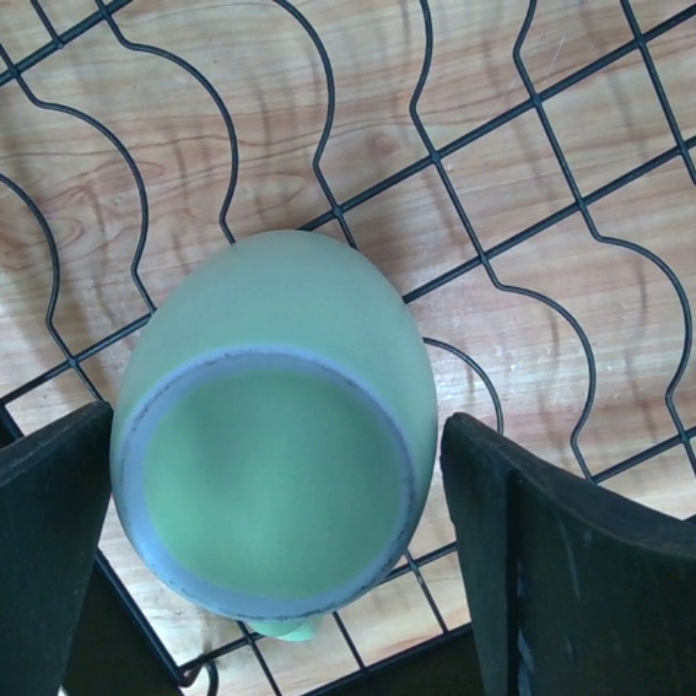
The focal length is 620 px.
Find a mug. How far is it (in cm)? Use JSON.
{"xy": [274, 424], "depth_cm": 11.2}
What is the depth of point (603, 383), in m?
0.24
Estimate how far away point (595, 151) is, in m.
0.22
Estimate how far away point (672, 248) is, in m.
0.23
